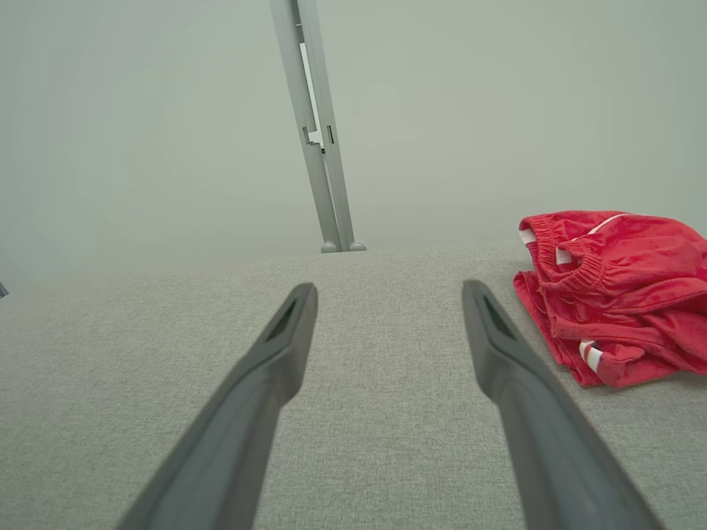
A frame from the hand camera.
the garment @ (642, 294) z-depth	9.9 inches
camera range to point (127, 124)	31.5 inches
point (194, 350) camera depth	14.5 inches
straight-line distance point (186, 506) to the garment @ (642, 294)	12.2 inches
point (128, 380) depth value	13.6 inches
